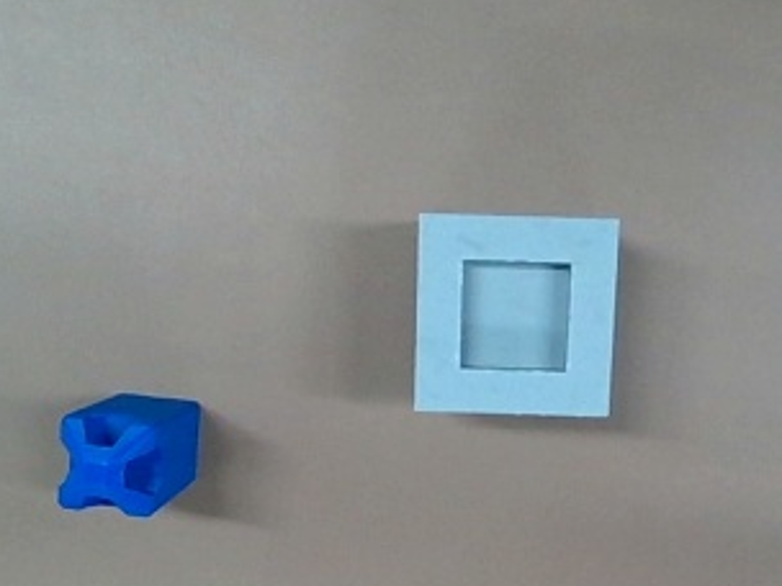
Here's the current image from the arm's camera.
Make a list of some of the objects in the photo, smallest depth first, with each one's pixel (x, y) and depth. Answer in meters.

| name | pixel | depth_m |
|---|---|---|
| blue plastic block | [132, 453] | 0.457 |
| light blue square box | [515, 314] | 0.473 |

